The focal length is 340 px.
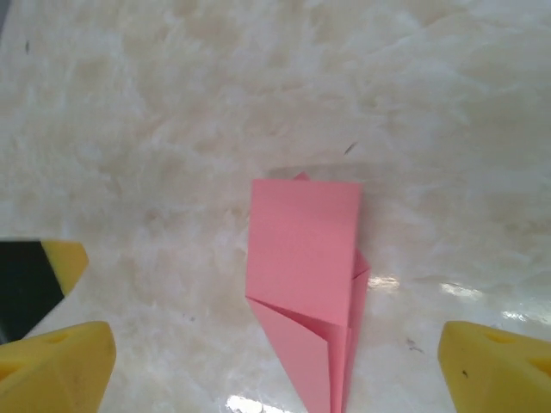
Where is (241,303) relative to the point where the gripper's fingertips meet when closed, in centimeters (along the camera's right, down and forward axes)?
(-2.9, 4.2, 18.8)

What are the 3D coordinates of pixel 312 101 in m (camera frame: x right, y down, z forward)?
(0.031, -0.094, 0.293)

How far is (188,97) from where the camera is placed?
0.344 m

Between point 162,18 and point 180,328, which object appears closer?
point 180,328

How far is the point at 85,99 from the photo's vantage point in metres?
0.402

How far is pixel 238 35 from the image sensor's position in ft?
1.102

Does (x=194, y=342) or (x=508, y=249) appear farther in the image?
(x=194, y=342)

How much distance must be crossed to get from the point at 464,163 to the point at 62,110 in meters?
0.444

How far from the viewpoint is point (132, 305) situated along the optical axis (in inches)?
12.62

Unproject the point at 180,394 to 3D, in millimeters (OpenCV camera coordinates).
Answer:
(-81, 156, 284)

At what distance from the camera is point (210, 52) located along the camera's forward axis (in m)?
0.345

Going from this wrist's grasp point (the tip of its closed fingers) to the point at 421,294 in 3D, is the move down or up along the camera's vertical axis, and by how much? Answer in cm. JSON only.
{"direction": "down", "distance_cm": 2.4}

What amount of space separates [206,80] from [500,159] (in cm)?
26.8

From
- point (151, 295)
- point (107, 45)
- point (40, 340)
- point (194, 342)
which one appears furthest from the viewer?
point (107, 45)

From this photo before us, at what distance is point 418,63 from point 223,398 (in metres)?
0.311

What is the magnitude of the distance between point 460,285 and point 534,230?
59mm

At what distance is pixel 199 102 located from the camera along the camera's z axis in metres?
0.338

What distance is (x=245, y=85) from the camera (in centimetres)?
32.1

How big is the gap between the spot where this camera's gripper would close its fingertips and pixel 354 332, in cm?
17.0

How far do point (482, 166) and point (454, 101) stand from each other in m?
0.055

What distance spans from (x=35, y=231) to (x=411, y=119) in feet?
1.366

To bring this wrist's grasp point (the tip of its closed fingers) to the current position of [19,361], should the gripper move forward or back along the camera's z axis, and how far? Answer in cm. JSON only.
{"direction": "back", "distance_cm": 2.4}

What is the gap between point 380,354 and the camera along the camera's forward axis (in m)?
0.237

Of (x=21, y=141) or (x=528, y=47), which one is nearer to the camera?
(x=528, y=47)

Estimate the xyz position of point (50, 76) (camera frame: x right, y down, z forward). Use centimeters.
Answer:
(-29.4, -17.5, 43.6)

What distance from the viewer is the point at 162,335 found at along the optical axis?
0.302 meters

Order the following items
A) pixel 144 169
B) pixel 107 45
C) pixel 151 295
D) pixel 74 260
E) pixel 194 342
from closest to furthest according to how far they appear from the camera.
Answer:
pixel 74 260 → pixel 194 342 → pixel 151 295 → pixel 144 169 → pixel 107 45
